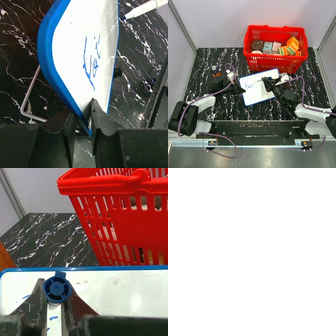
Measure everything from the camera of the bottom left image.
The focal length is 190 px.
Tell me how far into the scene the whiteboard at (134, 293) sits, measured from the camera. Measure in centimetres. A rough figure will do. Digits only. 24
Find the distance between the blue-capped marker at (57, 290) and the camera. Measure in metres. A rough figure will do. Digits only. 0.10
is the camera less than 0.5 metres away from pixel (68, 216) no
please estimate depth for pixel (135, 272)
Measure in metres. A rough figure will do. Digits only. 0.25
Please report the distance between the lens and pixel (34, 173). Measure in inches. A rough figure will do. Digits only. 28
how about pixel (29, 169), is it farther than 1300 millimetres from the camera no
